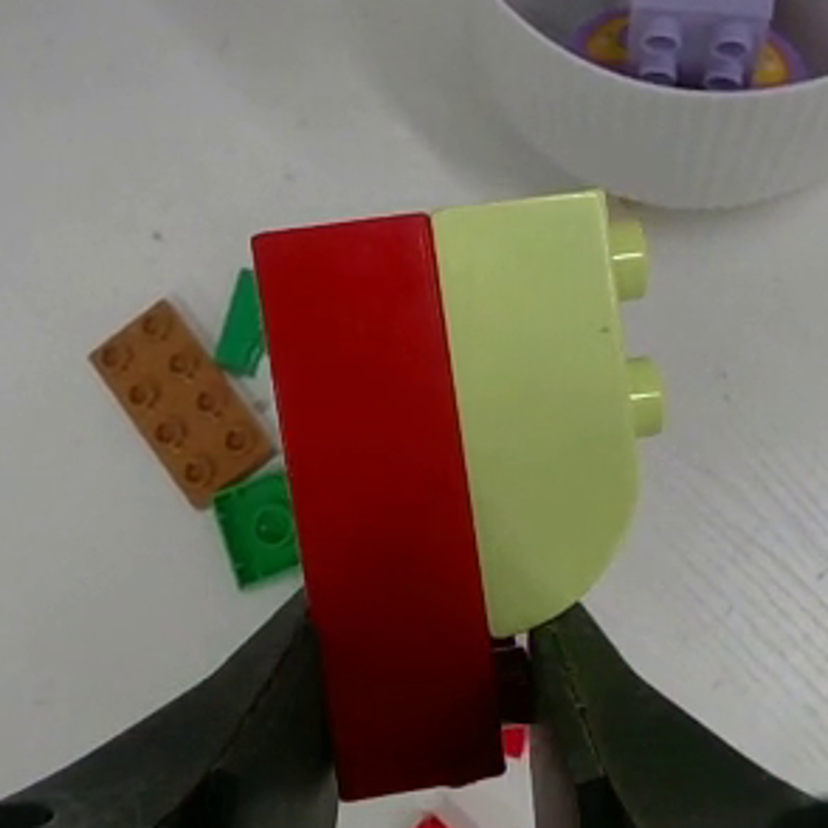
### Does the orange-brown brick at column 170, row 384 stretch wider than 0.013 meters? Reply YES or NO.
YES

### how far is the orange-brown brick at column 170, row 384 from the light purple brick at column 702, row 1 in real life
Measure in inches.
7.8 inches

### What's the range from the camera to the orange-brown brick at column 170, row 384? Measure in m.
0.354 meters

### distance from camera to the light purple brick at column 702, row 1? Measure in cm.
24.8 centimeters

